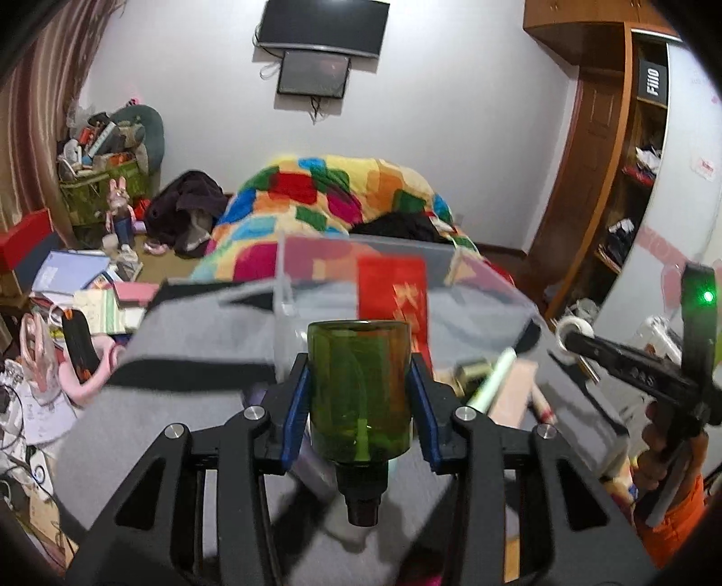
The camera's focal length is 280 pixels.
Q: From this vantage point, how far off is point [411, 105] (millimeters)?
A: The depth of point [411, 105] is 1494 mm.
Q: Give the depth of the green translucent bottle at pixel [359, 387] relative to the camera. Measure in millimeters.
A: The camera sees the green translucent bottle at pixel [359, 387] at a depth of 89 mm.
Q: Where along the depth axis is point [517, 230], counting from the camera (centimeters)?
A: Relative to the camera, point [517, 230] sits at a depth of 226.5 cm.
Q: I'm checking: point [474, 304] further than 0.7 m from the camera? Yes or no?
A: No
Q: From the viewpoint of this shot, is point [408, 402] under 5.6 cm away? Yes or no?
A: No
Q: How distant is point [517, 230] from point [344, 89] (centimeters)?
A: Point [344, 89] and point [517, 230] sit about 192.9 cm from each other.
